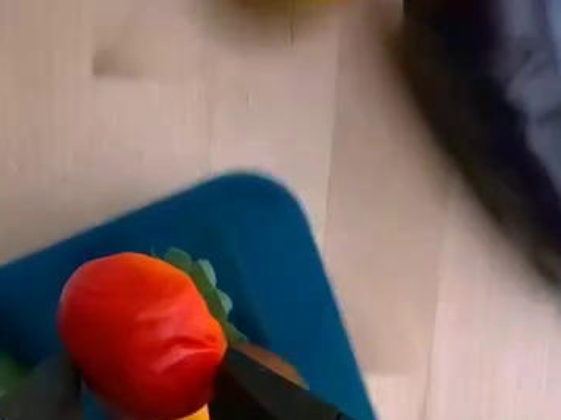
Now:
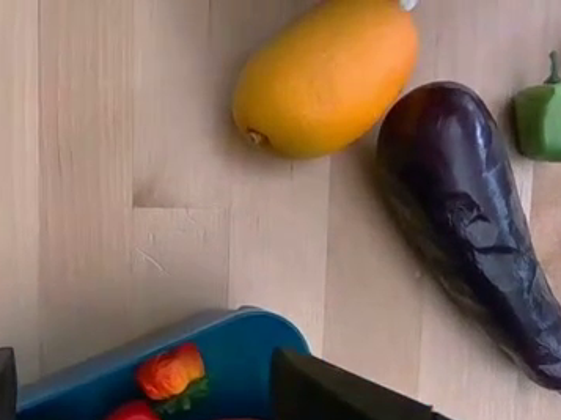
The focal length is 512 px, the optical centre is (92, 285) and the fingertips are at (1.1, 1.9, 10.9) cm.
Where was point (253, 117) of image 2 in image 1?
out of view
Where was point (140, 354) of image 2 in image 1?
[96, 225]
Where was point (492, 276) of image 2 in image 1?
[546, 152]
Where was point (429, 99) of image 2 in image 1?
out of view
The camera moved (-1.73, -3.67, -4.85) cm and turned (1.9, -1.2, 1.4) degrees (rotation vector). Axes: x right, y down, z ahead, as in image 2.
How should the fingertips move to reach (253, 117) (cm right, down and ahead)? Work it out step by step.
Same point in image 1: out of view, so can't triangulate
Depth ≈ 20.9 cm
Right of the camera = (x - centre x) × depth / focal length = (253 - 92) × 20.9 / 512 = 6.6 cm
Down from the camera = (y - centre y) × depth / focal length = (117 - 285) × 20.9 / 512 = -6.9 cm
From the fingertips = (right, down, depth) - fingertips = (6.6, -6.9, 20.9) - (1.1, 1.9, 10.9) = (5.5, -8.8, 10.0) cm
Is that point where the fingertips would close? no
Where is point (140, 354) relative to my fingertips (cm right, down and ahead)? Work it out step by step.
Same point in image 1: (96, 225)
Lens distortion: small
With the camera's turn undone = (96, 225) rotated by (-1.9, 1.2, -1.4) degrees = (105, 242)
Parallax in y = 242 - 354 = -112 px
Pixels from centre = 242 - 285 = -43 px
Depth = (focal length × move down - pixels from centre × move ahead) / parallax = (512 × (-3.67) - (-43) × (-4.85)) / (-112) = (-1879.04 - 208.55) / (-112) = -2087.59 / (-112) = 18.6 cm
Right of the camera = (x - centre x) × depth / focal length = (140 - 92) × 18.6 / 512 = 1.7 cm
Down from the camera = (y - centre y) × depth / focal length = (354 - 285) × 18.6 / 512 = 2.5 cm
From the fingertips = (right, down, depth) - fingertips = (1.7, 2.5, 18.6) - (1.1, 1.9, 10.9) = (0.6, 0.6, 7.7) cm
Is that point where the fingertips would close? no
